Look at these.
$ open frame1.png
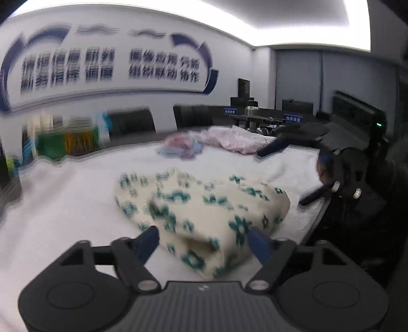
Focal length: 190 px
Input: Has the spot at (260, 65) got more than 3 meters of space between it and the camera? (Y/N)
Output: Y.
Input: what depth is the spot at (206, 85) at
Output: 3.4 meters.
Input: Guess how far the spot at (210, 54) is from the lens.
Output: 3.2 meters.
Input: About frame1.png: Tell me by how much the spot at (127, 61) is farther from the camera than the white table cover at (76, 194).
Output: 1.9 meters.
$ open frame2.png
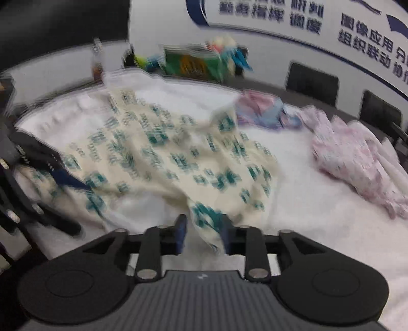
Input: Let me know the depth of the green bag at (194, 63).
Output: 0.7 meters.
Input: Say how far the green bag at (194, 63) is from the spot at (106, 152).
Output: 0.6 meters.
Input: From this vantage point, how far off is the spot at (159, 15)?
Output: 2.2 meters.
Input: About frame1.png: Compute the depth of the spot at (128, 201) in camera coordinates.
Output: 0.3 meters.
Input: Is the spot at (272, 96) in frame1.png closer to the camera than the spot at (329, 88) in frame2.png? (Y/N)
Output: N.
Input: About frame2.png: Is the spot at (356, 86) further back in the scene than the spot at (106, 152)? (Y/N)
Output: Y.
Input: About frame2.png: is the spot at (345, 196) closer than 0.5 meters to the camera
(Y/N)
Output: Y.
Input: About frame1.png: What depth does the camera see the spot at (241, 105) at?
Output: 3.2 meters.
